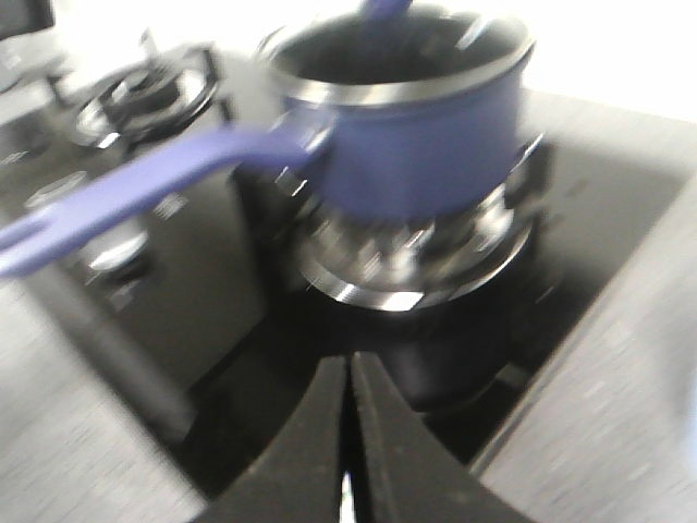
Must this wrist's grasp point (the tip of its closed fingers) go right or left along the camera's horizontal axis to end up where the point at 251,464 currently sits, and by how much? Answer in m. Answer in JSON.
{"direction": "left", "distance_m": 0.057}

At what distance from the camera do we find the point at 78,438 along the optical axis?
0.329 metres

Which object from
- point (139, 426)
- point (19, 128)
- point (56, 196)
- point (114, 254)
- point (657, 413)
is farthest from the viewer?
point (19, 128)

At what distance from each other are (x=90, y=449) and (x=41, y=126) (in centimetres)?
52.6

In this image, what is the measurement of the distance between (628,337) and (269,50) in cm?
28.7

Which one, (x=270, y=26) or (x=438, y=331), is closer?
(x=438, y=331)

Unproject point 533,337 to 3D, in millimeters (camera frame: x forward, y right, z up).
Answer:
(334, 112, -54)

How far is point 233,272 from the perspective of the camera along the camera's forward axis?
0.421 metres

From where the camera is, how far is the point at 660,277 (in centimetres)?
36.3

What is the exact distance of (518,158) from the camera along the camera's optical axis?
38.3 centimetres

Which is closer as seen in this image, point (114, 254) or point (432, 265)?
point (432, 265)

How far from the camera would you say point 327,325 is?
0.364 metres

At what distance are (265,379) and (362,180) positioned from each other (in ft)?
0.460

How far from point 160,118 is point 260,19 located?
0.842 feet

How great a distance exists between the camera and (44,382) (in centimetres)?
36.7

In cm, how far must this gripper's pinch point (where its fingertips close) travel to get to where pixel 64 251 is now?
15.4

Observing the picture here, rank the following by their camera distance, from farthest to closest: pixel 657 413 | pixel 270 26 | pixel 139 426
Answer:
pixel 270 26
pixel 139 426
pixel 657 413

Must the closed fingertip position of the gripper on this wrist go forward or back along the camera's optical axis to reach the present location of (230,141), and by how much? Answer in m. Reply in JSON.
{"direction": "forward", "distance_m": 0.140}

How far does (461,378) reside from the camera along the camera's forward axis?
319 mm

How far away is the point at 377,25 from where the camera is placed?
13.05 inches

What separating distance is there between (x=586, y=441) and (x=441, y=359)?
89mm

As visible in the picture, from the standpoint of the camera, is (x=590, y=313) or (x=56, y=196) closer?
(x=590, y=313)

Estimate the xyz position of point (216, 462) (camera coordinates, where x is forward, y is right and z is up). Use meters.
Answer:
(0.300, -0.076, -0.119)

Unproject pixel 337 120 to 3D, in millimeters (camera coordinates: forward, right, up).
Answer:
(287, -8, 70)

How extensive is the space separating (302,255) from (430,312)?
0.111 metres

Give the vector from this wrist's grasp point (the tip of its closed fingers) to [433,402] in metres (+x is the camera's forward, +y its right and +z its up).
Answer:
(0.192, 0.046, -0.056)

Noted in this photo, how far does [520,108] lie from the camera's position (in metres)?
0.331
